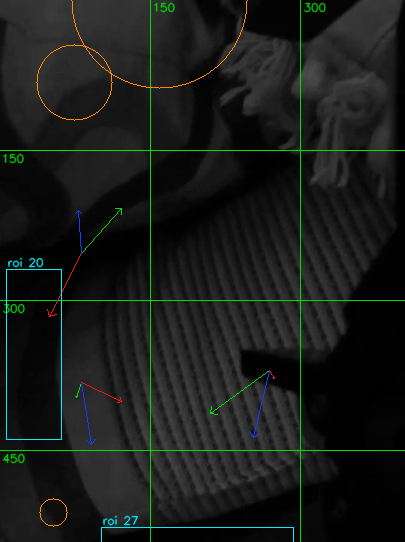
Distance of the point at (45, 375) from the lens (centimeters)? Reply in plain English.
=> Close to 31.9 cm.
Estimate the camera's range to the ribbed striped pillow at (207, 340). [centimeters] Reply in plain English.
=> The depth is 30.6 cm.
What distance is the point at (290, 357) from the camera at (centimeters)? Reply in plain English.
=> That's 13.1 cm.
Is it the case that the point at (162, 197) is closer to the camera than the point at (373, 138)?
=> no
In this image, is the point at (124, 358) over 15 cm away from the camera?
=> yes
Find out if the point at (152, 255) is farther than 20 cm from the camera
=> yes
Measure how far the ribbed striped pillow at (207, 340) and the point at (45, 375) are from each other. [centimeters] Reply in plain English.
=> I get 9.4 cm.
